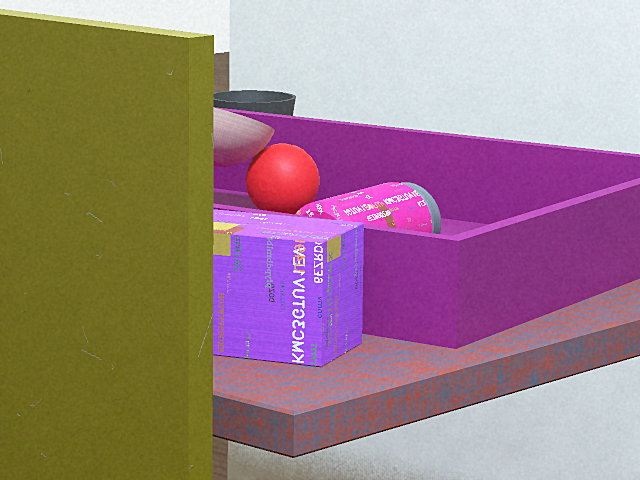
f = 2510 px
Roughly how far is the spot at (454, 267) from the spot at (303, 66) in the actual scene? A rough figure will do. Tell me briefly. I get 4 ft.
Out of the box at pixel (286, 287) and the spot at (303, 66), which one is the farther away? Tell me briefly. The spot at (303, 66) sits farther back.
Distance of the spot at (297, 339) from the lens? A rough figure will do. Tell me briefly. Depth: 5 ft.
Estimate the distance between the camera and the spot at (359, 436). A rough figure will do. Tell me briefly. The camera is 5 ft from the spot at (359, 436).
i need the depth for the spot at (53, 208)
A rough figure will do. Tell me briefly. I'd estimate 5 ft.
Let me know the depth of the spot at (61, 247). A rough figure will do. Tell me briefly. Maybe 5 ft.
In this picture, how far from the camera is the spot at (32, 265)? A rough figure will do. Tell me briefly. Roughly 5 ft.
